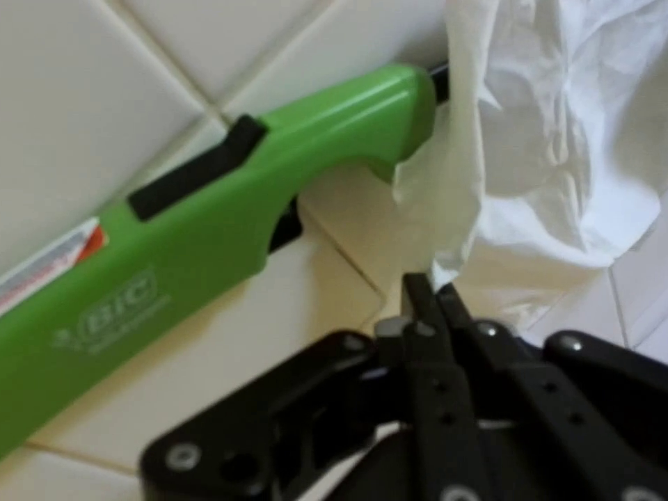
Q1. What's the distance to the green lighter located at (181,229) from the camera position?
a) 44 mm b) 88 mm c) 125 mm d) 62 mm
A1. c)

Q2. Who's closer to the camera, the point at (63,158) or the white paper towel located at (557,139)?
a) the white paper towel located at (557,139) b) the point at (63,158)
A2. b)

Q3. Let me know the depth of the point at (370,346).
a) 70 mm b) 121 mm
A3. b)

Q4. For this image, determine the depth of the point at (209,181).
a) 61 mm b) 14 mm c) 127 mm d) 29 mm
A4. c)

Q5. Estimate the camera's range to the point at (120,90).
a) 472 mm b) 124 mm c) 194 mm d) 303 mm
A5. b)

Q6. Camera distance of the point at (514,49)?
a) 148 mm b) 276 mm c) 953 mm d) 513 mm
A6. a)

